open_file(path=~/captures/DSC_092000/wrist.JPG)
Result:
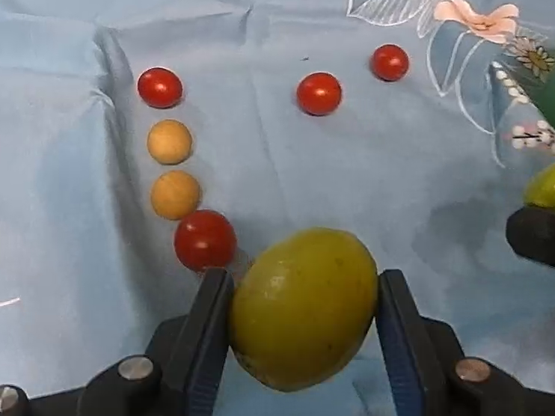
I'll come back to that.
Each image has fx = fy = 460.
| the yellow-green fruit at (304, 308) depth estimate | 9.8 cm |
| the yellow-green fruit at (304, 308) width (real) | 3.2 cm |
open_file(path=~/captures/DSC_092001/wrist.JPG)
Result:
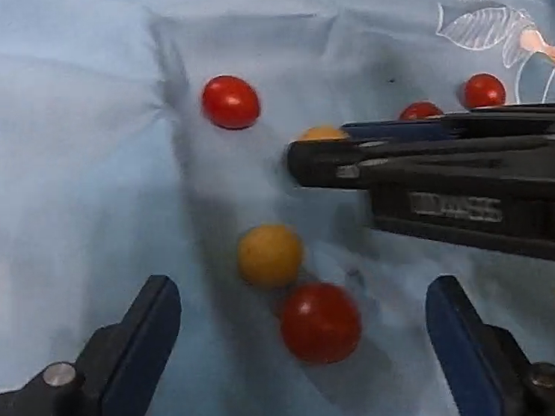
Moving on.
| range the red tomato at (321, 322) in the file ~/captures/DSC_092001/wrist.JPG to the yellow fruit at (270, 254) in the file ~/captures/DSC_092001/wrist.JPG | 3.3 cm |
